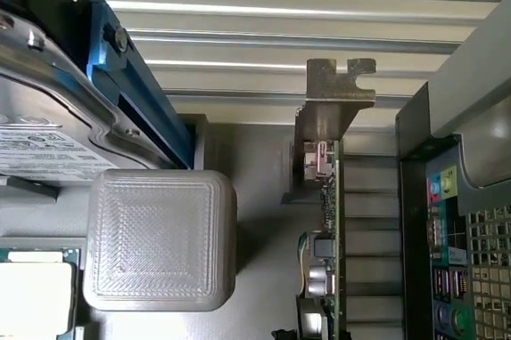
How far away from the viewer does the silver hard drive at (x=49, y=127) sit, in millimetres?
108 mm
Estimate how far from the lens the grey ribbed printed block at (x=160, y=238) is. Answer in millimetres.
68 mm
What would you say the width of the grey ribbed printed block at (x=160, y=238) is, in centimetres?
2.9 cm
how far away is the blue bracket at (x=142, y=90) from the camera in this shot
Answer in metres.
0.111 m
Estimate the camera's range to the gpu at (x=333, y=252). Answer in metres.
0.125 m
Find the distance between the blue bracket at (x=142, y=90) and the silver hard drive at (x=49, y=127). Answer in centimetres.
3.1 cm
